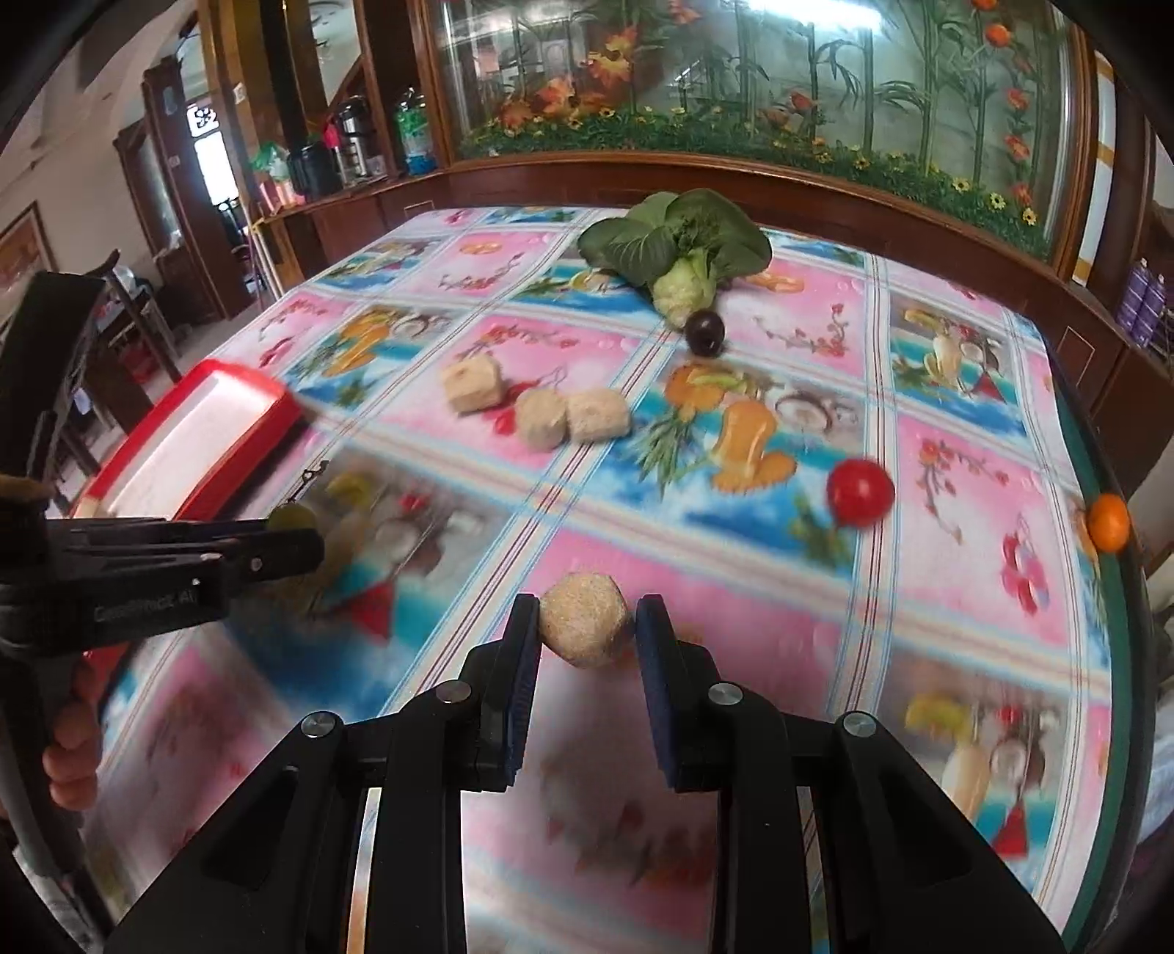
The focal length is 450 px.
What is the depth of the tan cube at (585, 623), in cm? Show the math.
Actual size ~ 2.6 cm
Endpoints: (585, 571), (585, 668)
Size in pixels = 668 - 571 = 97 px
Distance from the camera = focal length * actual size / size in pixels = 450 * 2.6 / 97 = 12.1 cm
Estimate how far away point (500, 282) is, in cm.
35.7
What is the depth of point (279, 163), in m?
1.133
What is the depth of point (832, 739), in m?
0.062
